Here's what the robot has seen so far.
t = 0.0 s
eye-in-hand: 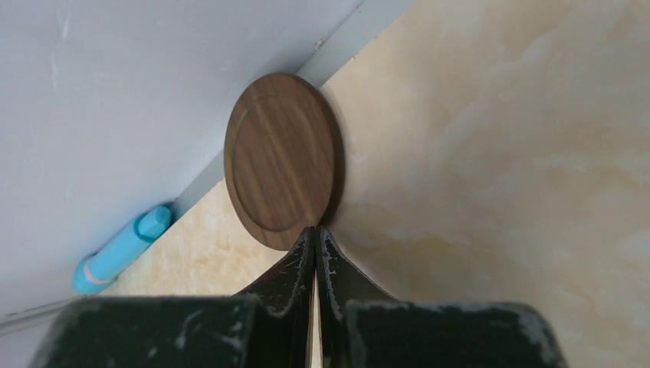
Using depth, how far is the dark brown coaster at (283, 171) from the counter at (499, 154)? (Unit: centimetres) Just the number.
9.7

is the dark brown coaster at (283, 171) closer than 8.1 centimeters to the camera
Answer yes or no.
no

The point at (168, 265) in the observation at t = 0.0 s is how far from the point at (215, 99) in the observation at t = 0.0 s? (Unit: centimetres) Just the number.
18.0

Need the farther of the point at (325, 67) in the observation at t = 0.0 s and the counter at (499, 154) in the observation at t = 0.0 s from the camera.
point at (325, 67) in the observation at t = 0.0 s

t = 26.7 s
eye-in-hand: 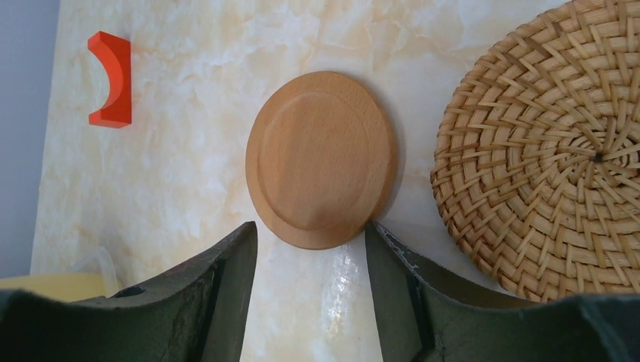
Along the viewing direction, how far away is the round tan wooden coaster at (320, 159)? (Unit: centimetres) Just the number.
16.1

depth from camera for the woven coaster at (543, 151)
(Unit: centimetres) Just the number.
10.9

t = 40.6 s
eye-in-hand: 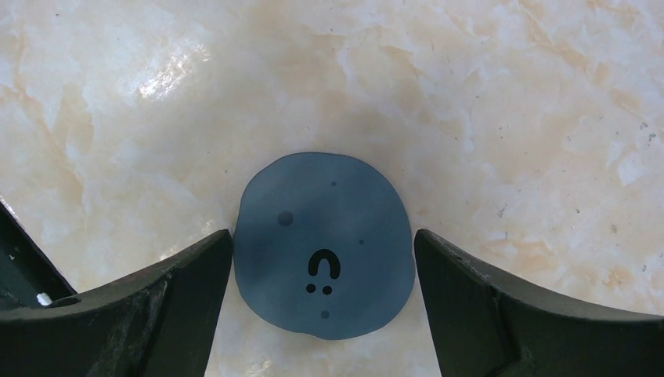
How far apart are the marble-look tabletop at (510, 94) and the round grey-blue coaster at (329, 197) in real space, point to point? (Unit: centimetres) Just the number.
10.1

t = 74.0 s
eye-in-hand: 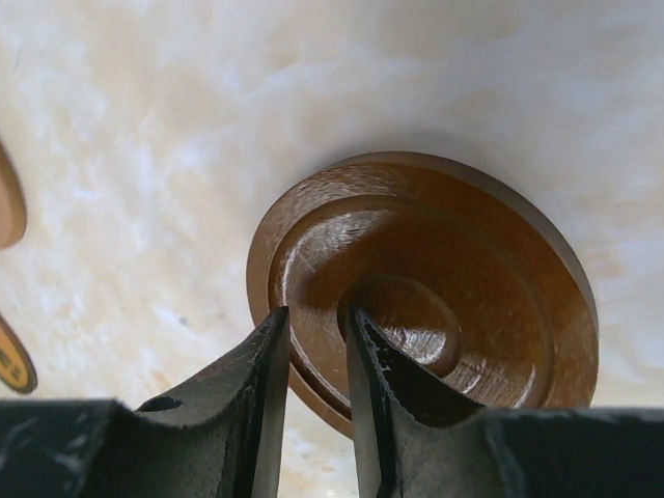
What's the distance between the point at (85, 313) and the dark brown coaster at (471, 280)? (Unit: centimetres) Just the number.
21.6

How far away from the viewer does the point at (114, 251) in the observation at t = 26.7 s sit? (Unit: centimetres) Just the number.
29.8

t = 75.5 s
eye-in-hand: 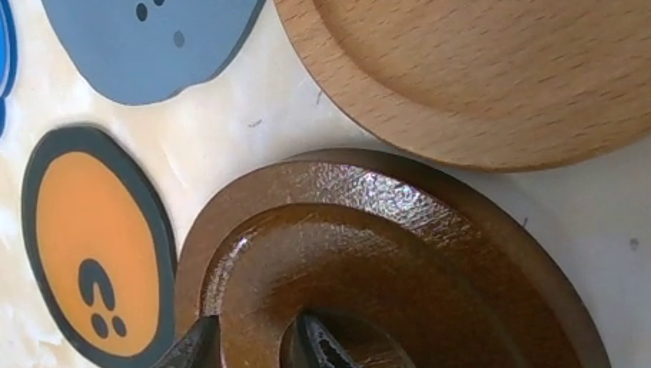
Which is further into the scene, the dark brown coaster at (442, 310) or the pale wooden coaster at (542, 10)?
dark brown coaster

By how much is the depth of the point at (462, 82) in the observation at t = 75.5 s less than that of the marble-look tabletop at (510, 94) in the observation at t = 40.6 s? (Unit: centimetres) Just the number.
5.3

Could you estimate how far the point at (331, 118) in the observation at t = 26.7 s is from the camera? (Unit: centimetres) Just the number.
15.7

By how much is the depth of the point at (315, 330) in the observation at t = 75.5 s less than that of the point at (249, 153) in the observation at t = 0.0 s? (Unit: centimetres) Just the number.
5.6

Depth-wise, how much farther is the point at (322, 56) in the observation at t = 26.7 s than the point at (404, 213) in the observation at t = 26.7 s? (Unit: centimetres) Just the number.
2.6

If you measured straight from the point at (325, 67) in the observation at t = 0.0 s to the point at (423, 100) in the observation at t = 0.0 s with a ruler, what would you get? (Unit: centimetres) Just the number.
6.7

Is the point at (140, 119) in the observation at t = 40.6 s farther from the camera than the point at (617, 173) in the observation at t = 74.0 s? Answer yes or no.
yes

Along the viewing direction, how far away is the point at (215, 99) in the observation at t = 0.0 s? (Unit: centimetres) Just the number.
19.2

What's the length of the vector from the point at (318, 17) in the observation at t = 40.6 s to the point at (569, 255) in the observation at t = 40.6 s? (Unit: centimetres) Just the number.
16.7

